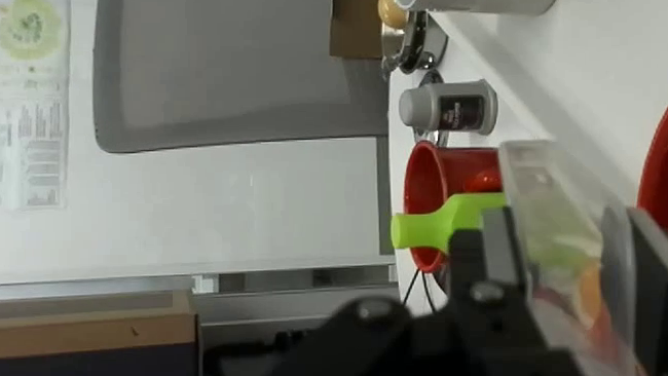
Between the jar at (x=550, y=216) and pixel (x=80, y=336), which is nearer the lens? the jar at (x=550, y=216)
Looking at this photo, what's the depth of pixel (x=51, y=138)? roughly 2.29 m
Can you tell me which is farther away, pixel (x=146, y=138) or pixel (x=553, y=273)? pixel (x=146, y=138)
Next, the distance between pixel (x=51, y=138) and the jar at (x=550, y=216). roughly 2.30 m
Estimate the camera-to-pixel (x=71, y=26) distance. roughly 2.31 m
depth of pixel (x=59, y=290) roughly 2.30 m
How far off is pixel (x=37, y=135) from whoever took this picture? roughly 2.29 m
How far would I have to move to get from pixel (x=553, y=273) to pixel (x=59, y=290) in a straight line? roughly 2.32 m
